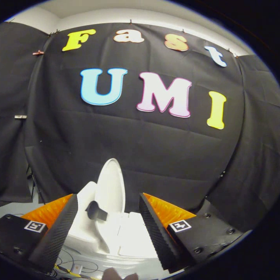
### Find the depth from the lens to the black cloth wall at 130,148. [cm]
Roughly 89.9 centimeters

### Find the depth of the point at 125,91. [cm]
Roughly 79.3 centimeters

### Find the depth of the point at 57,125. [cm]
Roughly 83.3 centimeters

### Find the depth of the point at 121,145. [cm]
Roughly 89.4 centimeters

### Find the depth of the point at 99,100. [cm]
Roughly 80.1 centimeters

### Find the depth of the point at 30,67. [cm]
Roughly 55.1 centimeters

